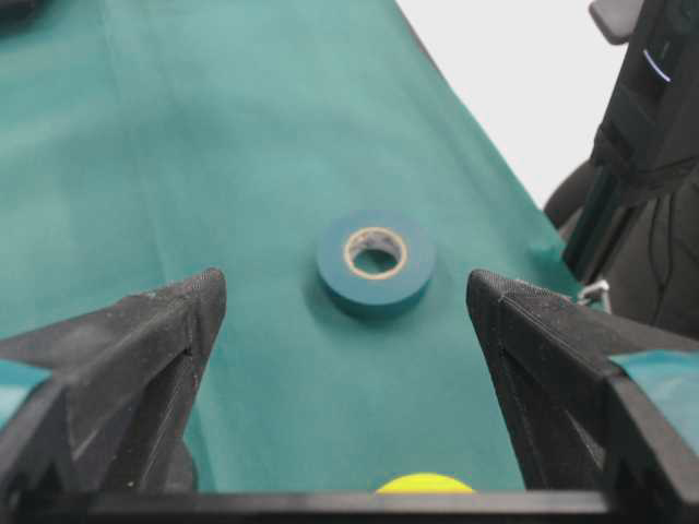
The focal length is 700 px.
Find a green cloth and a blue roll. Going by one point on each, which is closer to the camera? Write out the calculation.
Green cloth: pixel (182, 135), depth ≈ 50.3 cm
Blue roll: pixel (365, 294), depth ≈ 40.8 cm
Depths: 40.8 < 50.3
Answer: blue roll
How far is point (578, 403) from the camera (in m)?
0.10
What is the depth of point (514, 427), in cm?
13.6
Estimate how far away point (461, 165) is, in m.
0.48
